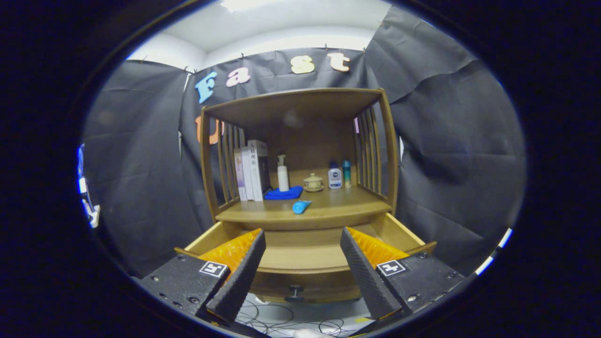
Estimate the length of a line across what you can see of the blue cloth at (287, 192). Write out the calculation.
True size ≈ 15.0 cm
Edge pixels: (265, 196), (302, 191)
Size in the image = √((302 − 265)² + (196 − 191)²) = 37 px
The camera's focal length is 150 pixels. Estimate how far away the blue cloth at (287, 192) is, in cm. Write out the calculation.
Distance = focal length × true size ÷ size in the image = 150 × 15.0 ÷ 37 = 60.8 cm
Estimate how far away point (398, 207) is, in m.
0.889
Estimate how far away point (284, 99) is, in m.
0.402
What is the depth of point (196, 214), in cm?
96.8
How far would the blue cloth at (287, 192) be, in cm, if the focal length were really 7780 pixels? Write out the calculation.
Distance = focal length × true size ÷ size in the image = 7780 × 15.0 ÷ 37 = 3154.1 cm
